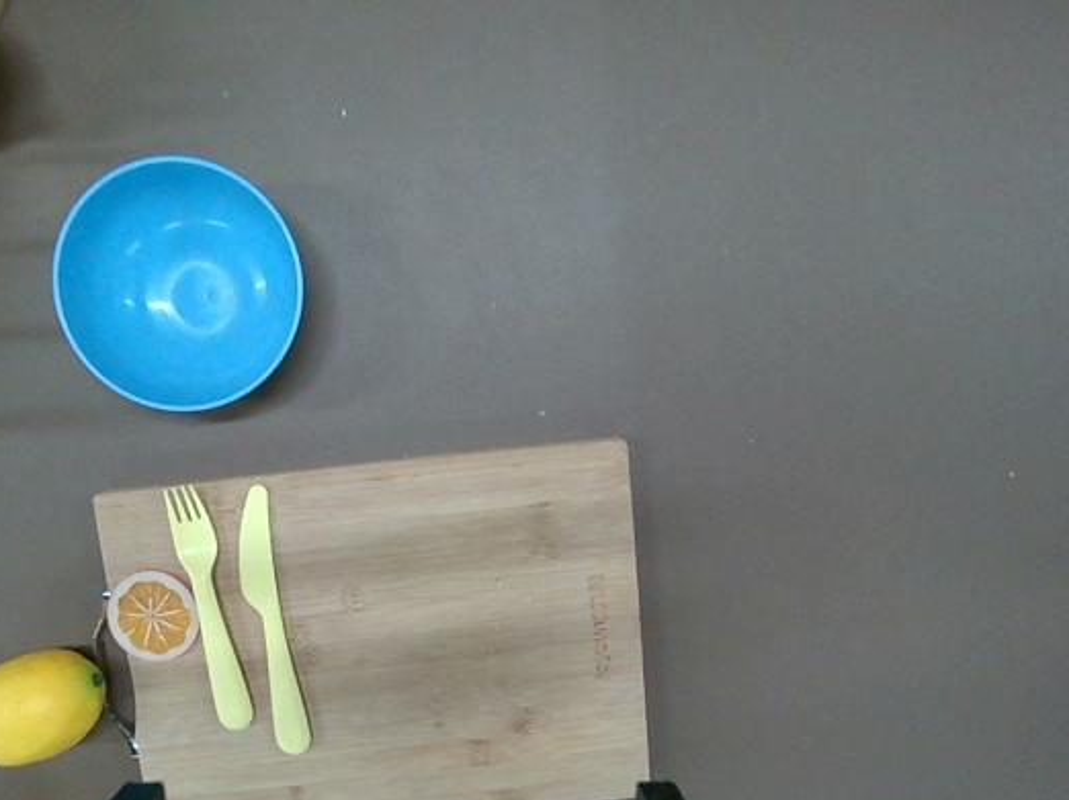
1. For a 11 cm opening, is the small orange-slice disc narrow enough?
yep
2. Estimate the blue bowl's real width, not how big it looks in the image. Give it in cm. Just the number.
13.2
